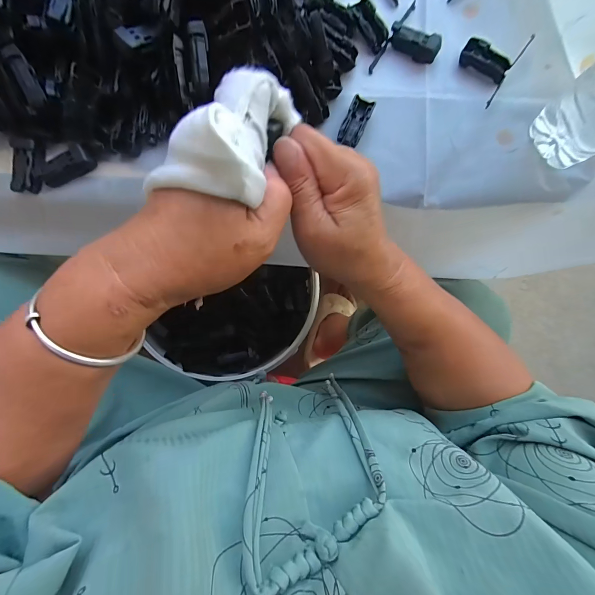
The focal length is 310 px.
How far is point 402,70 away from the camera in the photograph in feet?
0.970

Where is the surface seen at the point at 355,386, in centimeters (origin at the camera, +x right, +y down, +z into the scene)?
(6.8, 10.4, 35.6)

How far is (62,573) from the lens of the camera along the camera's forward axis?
13.2 centimetres

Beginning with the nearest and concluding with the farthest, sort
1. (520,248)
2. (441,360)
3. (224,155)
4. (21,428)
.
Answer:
(224,155)
(21,428)
(441,360)
(520,248)

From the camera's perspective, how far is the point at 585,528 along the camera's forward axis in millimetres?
161

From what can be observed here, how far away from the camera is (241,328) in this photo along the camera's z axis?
45.3 cm

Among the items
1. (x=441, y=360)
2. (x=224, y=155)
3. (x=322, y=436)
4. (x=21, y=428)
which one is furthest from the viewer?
(x=441, y=360)

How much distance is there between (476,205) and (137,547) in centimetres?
34.7

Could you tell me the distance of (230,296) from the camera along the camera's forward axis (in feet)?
1.470

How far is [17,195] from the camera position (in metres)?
0.273

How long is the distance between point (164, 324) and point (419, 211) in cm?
37.0

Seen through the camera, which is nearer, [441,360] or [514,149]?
[441,360]

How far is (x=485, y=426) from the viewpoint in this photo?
0.784 feet

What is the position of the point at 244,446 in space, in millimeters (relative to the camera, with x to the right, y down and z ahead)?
(-34, 95, 195)

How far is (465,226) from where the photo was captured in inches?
11.41

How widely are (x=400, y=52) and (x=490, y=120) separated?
10.9 cm

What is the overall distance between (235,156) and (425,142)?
230mm

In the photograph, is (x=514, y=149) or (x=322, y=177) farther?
(x=514, y=149)

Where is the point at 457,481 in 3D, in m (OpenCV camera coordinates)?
(0.095, 0.109, 0.182)

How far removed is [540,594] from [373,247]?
18.2 cm

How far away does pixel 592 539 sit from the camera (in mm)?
156

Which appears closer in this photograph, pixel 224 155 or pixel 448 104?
pixel 224 155

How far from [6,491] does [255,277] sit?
340 millimetres
